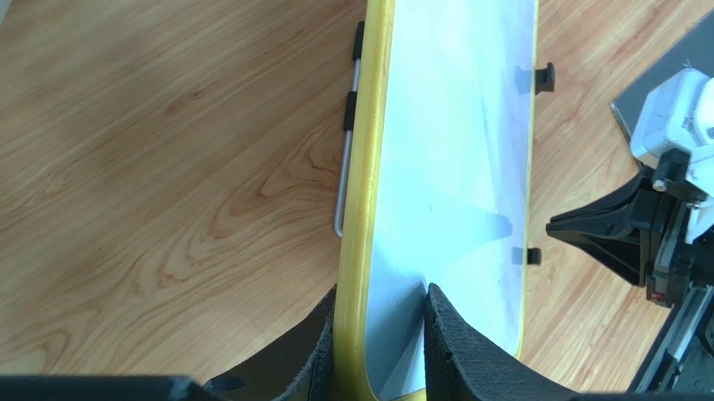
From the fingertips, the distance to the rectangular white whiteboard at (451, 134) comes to 0.064 m.
